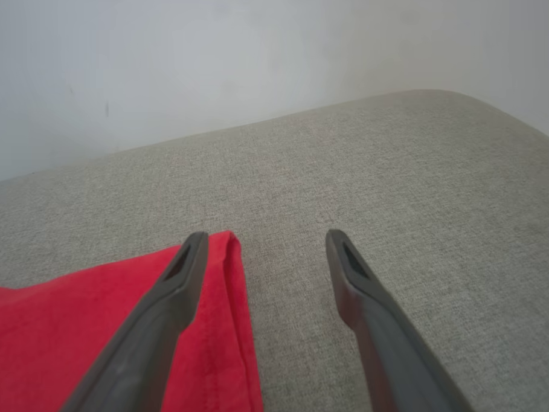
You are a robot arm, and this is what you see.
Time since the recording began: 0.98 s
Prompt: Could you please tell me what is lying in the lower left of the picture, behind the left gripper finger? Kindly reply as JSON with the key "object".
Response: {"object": "red folded cloth"}

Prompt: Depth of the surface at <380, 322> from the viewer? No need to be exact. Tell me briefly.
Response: Maybe 71 mm.

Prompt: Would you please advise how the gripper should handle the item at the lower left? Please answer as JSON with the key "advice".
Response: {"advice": "Pinch it gently near an edge or corner and lift slowly, so that it does not bunch up or catch on the surface beneath."}

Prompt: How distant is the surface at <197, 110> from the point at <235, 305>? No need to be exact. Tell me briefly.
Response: That's roughly 364 mm.

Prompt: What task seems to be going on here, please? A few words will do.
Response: Picking up or folding a cloth

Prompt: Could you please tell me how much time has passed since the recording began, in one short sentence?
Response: 0.98 seconds have passed since the recording began.

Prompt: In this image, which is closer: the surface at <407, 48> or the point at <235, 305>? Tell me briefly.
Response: The point at <235, 305> sits closer.

